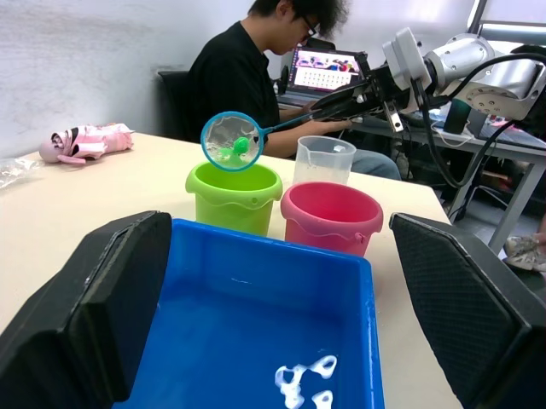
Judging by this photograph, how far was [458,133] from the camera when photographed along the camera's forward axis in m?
1.29

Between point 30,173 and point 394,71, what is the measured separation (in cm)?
59.3

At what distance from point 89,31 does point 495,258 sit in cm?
90.8

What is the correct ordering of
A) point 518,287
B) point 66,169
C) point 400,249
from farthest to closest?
point 66,169
point 400,249
point 518,287

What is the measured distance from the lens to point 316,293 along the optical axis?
0.32 meters

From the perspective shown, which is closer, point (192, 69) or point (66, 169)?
point (66, 169)

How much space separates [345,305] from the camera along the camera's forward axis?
0.31m

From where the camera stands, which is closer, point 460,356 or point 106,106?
point 460,356

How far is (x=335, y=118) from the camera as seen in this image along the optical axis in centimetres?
42.8

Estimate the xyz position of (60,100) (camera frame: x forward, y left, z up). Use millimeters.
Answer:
(718, 452, 222)

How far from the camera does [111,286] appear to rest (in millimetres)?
61

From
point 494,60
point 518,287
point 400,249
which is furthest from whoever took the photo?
point 494,60

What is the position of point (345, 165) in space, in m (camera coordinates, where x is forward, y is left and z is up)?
(0.466, -0.104, 0.053)

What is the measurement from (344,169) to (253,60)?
0.67 meters

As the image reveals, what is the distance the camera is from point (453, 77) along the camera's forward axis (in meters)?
0.37

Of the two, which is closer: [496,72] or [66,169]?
[496,72]

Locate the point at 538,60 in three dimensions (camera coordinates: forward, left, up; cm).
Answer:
(34.6, -28.2, 15.1)

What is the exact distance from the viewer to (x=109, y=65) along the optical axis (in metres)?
0.82

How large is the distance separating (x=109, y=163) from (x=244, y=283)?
18.65 inches

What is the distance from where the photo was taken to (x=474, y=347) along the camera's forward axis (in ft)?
0.21

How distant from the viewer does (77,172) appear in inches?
24.02

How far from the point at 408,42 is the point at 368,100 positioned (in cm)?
7.3

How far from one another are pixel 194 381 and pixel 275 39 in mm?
988
